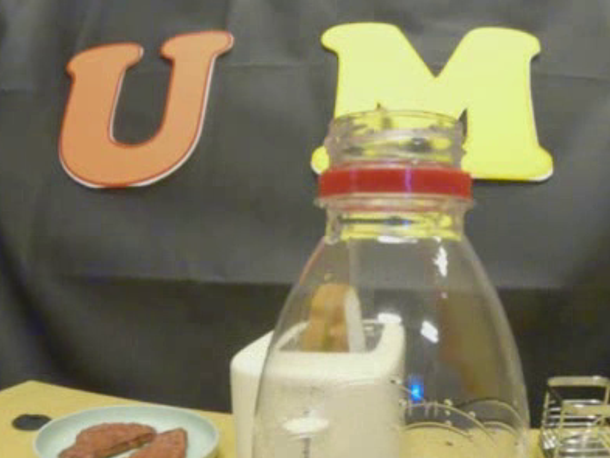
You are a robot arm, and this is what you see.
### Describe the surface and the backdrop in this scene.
The things sit on a light wooden-looking tabletop in front of a dark cloth backdrop.

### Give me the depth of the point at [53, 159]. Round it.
82 centimetres

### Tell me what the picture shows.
A clear, open bottle with a red ring around its neck stands in front of a white toaster holding bread, with a plate of reddish-brown food on the left, a wire rack on the right, and a large orange U and yellow M on the dark cloth behind.

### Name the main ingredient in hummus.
Chickpeas

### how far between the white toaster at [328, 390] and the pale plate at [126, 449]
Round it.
47 centimetres

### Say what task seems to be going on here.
It looks like a tabletop kitchen setup, perhaps for handling breakfast things, but no action is clearly under way.

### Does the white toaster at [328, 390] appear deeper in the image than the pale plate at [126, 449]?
no

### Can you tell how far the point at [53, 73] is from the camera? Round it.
86 centimetres

